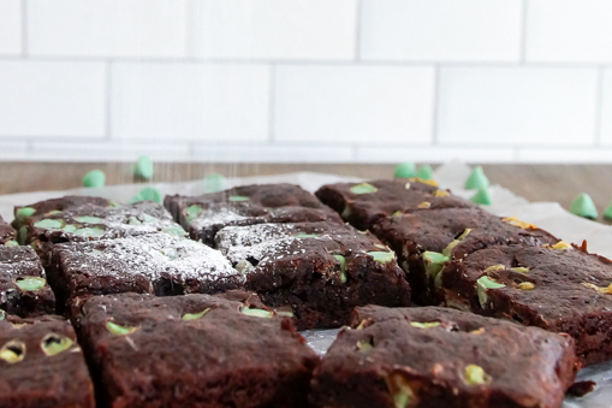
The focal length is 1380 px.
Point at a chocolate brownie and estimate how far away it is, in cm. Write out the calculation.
Pixel: (443, 390)
Edge pixels: (313, 383), (563, 395)
Size in the image = √((563 − 313)² + (395 − 383)²) = 250 px
True size ≈ 6.0 cm
Depth = focal length × true size ÷ size in the image = 1380 × 6.0 ÷ 250 = 33.1 cm
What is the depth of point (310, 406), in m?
0.34
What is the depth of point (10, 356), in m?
0.34
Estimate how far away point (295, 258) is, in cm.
41.5
